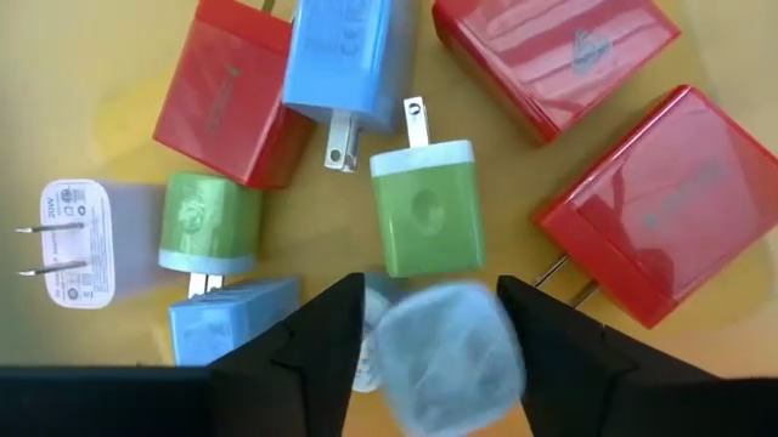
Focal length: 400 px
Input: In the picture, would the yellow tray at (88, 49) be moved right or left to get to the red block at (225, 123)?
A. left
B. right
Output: B
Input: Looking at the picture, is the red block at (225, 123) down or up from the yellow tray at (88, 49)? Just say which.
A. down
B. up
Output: A
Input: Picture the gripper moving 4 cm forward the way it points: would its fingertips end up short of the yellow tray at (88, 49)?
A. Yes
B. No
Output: A
